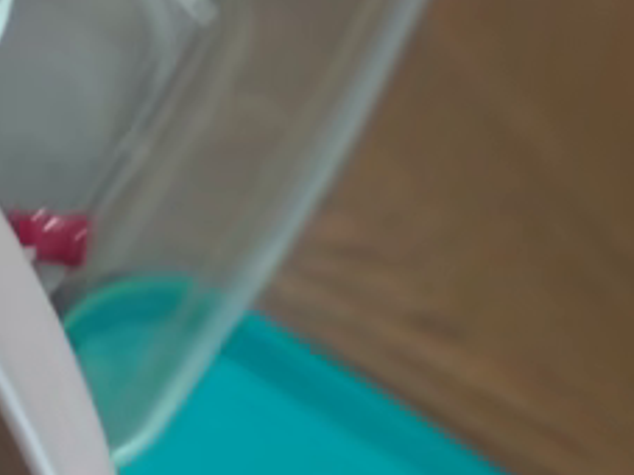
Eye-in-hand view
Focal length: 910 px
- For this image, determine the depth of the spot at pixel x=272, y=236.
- 8.7 in from the camera.
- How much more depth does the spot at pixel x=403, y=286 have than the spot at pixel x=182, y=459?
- My estimate is 2.8 in.
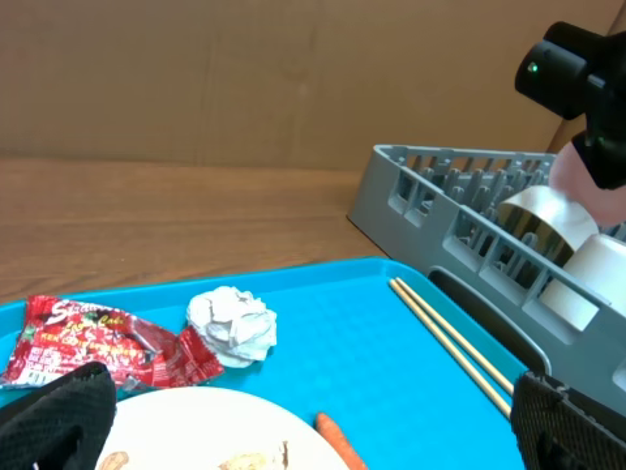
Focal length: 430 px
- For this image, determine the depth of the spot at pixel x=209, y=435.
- 9.9 in from the camera.
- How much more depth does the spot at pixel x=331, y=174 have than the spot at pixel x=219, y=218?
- My estimate is 8.4 in.
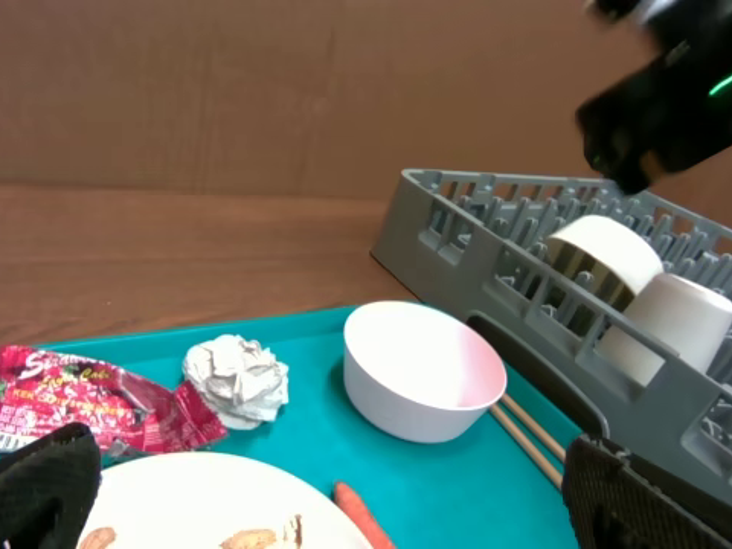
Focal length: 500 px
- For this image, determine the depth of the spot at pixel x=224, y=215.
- 22.8 in from the camera.
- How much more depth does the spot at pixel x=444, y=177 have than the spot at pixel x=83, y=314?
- My estimate is 9.2 in.
